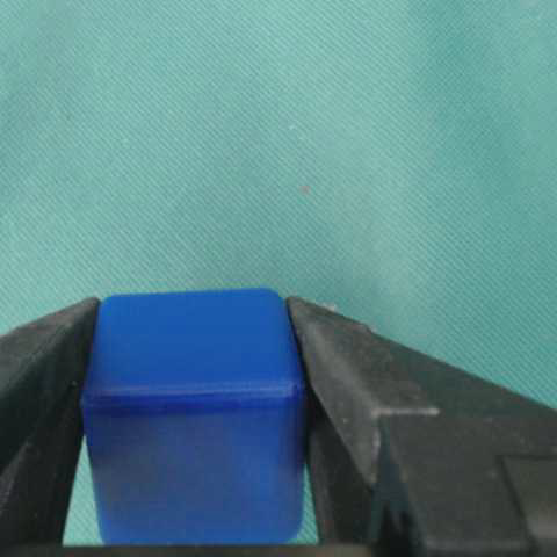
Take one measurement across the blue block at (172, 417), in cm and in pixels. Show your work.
Actual size ~ 3.6 cm
Edges: (84, 419), (303, 415)
Apparent size = sqrt((303 - 84)**2 + (419 - 415)**2) = 219 px
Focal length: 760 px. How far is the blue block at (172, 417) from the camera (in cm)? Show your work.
Distance = focal length * actual size / apparent size = 760 * 3.6 / 219 = 12.5 cm
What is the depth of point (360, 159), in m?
0.212
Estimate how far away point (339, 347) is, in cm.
11.9
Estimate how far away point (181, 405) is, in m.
0.125
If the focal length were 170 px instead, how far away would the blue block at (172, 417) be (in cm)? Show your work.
Distance = focal length * actual size / apparent size = 170 * 3.6 / 219 = 2.8 cm
